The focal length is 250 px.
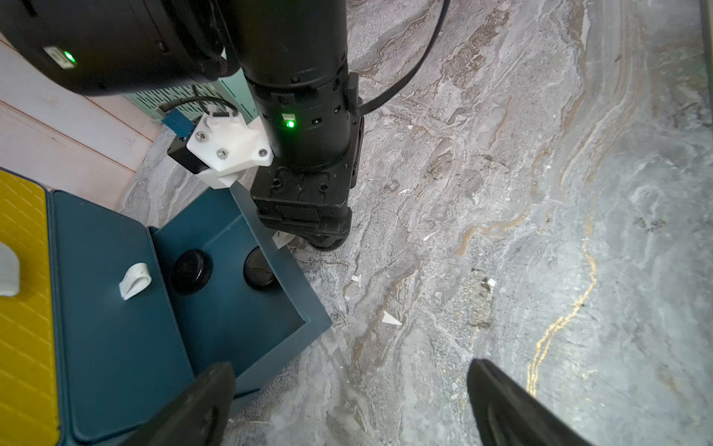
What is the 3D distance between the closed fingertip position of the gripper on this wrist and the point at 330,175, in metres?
0.105

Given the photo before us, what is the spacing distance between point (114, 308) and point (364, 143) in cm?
26.8

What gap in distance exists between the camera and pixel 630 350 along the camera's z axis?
0.579 feet

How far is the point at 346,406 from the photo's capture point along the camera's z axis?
0.218m

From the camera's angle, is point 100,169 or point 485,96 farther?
point 100,169

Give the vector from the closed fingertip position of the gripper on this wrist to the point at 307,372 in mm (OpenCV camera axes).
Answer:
(-40, 77, 141)

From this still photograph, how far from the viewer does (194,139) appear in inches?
6.75

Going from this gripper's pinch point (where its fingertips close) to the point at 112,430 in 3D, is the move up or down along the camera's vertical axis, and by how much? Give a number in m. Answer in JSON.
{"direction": "down", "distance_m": 0.046}

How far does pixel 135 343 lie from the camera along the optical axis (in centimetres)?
16.7

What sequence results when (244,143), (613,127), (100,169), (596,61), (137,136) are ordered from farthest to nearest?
(137,136), (100,169), (596,61), (613,127), (244,143)

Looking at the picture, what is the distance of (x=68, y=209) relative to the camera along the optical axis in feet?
0.635

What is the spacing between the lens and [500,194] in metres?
0.237

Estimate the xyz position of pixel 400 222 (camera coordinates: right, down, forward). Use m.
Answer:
(0.051, -0.005, 0.258)

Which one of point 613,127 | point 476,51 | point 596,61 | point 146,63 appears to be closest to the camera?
point 146,63

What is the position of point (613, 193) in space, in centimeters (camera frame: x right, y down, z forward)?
(22.2, -2.7, 21.0)

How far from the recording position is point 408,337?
221mm

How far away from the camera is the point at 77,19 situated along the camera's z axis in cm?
8.0

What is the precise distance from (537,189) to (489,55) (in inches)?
6.57

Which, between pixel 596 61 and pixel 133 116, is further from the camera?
pixel 133 116

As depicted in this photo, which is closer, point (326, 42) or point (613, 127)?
point (326, 42)

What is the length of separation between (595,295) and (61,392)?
0.339 m

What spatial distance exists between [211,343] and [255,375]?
93mm

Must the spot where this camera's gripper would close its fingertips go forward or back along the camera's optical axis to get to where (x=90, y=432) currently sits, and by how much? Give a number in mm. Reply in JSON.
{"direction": "forward", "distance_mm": 24}

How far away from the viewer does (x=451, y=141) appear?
27.0 centimetres

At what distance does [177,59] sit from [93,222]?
0.635 ft

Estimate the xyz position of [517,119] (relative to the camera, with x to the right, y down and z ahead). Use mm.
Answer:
(171, -104, 256)

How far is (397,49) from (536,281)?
31.2 centimetres
